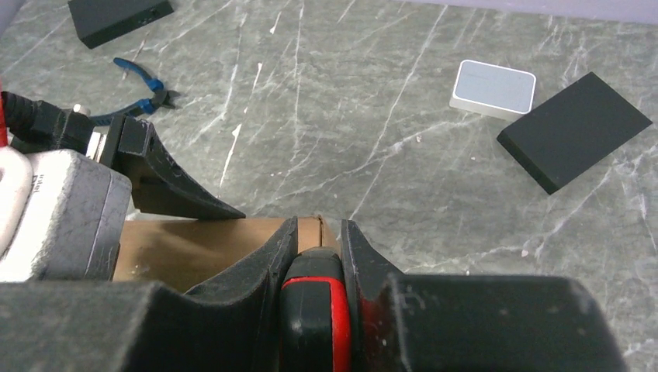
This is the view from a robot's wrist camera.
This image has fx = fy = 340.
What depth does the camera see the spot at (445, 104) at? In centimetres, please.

I'd say 48.3 cm.

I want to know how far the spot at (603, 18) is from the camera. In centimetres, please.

It's 51.2 cm away.

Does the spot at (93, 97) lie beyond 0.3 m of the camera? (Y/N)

Y

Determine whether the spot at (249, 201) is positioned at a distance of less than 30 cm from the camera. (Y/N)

N

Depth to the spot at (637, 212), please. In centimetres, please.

It's about 40.9 cm away.

